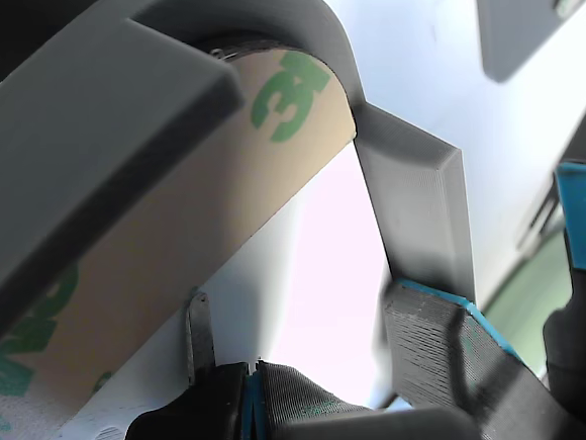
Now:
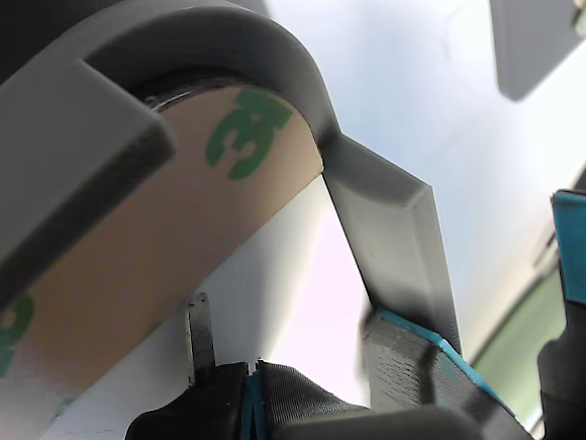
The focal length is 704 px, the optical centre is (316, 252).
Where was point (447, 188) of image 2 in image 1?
hidden
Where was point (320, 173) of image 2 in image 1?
[352, 138]
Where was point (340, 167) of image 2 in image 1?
[371, 132]
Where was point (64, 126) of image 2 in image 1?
[123, 80]
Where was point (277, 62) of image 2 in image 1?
[312, 28]
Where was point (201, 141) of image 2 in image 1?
[248, 102]
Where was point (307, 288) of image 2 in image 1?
[335, 257]
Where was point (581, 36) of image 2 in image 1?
[562, 18]
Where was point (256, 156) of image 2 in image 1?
[296, 119]
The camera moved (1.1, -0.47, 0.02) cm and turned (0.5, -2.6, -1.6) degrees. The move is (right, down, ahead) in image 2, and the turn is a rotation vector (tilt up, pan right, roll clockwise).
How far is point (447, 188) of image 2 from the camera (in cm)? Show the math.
Same point in image 1: hidden, so can't triangulate
Depth ~ 34.0 cm
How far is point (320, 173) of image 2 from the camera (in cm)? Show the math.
Same point in image 1: (352, 138)
Lens distortion: small
Without the rotation = (352, 138) rotated by (-0.5, 2.6, 1.6) degrees = (387, 145)
Parallax in x = 387 - 320 = 67 px
Pixels from centre = 387 - 316 = 71 px
Depth = (focal length * move right - pixels from centre * move ahead) / parallax = (704 * 1.1 - 71 * 0.02) / 67 = (774.4 - 1.42) / 67 = 772.98 / 67 = 11.5 cm
